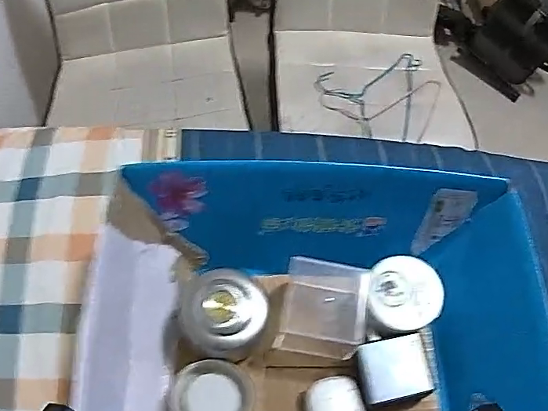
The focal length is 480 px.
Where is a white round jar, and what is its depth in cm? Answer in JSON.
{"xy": [405, 289], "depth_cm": 39.5}
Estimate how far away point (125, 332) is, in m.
0.36
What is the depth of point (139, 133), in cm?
50.1
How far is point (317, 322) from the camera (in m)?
0.37
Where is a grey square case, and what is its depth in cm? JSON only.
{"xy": [393, 372], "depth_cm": 37.5}
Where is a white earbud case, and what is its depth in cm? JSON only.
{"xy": [332, 409], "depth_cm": 37.3}
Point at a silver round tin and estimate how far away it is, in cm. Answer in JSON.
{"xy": [223, 310], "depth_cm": 36.4}
